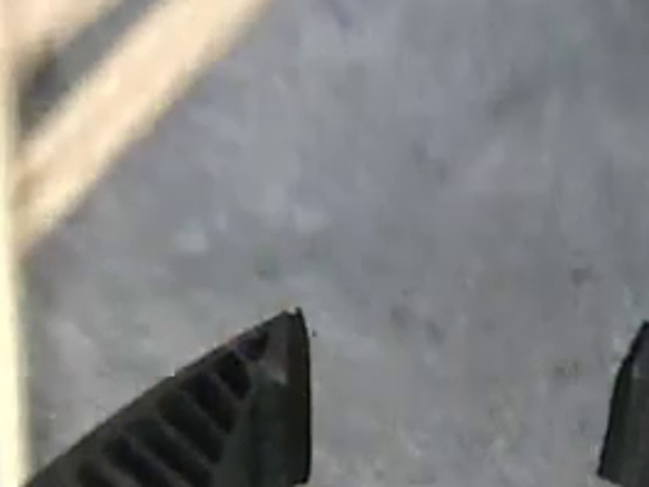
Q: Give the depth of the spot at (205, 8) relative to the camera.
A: It's about 22.6 cm away.
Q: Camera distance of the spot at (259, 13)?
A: I'd estimate 23.0 cm.
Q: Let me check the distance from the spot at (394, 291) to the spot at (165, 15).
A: That's roughly 7.5 cm.
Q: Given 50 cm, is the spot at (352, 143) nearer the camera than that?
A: Yes.
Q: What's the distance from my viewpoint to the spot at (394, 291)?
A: I'd say 24.0 cm.
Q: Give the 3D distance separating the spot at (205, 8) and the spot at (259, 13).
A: About 1.1 cm, straight-line.
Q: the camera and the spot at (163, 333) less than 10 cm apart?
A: No.
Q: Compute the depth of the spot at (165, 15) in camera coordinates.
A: Approximately 22.5 cm.
